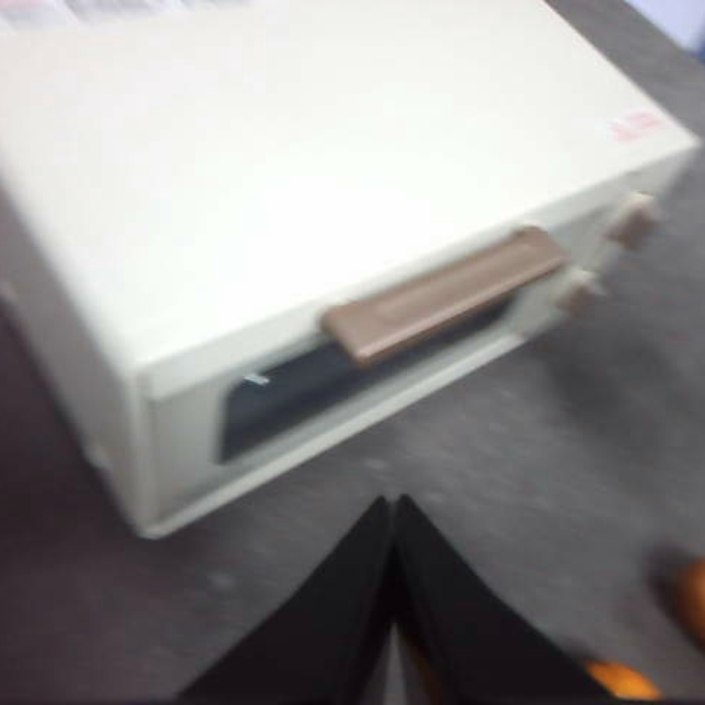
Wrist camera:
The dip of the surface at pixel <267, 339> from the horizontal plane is 88 degrees.
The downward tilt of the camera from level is 54 degrees.
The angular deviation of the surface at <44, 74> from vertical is 89 degrees.
